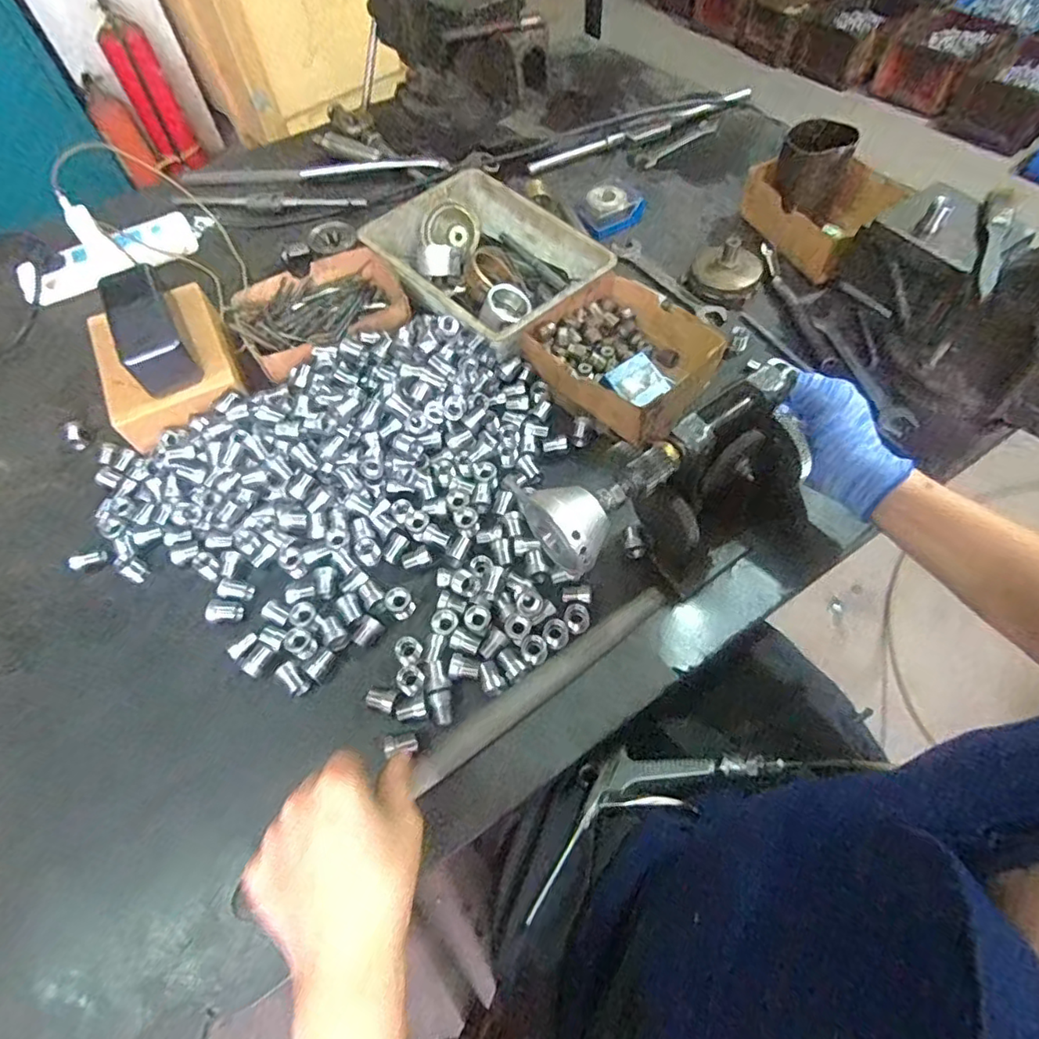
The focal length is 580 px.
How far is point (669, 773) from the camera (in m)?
0.495
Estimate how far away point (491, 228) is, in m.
0.613
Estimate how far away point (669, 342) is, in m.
0.565
